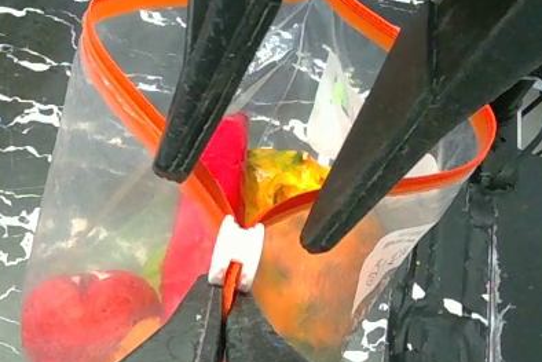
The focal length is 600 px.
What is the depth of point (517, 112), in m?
0.557
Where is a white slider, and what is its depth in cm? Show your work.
Position in the image: (237, 253)
Edge pixels: (213, 247), (260, 259)
Apparent size = √((260 - 213)² + (259 - 247)²) = 49 px
Actual size ≈ 1.0 cm
Depth = focal length × actual size / apparent size = 600 × 1.0 / 49 = 12.2 cm
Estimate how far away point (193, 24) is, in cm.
14.2
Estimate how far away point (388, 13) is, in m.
0.626
